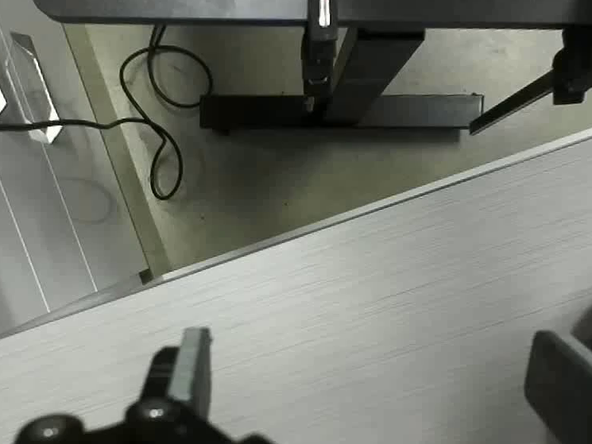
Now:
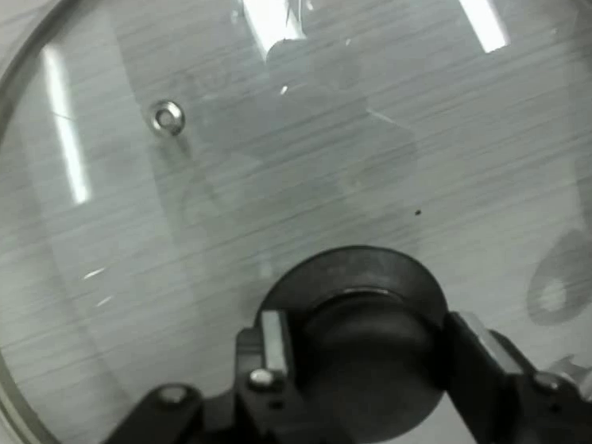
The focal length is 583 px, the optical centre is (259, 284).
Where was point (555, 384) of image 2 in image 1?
on the gripper
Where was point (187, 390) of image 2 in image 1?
on the gripper
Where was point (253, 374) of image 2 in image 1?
on the gripper
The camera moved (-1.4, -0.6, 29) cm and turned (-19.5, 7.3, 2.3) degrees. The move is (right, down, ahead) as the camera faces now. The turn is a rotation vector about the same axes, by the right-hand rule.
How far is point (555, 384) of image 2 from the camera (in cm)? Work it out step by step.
In image 1: it moves with the camera, so can't triangulate
Depth ~ 12.6 cm
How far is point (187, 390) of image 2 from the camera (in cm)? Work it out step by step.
In image 1: it moves with the camera, so can't triangulate
Depth ~ 12.0 cm
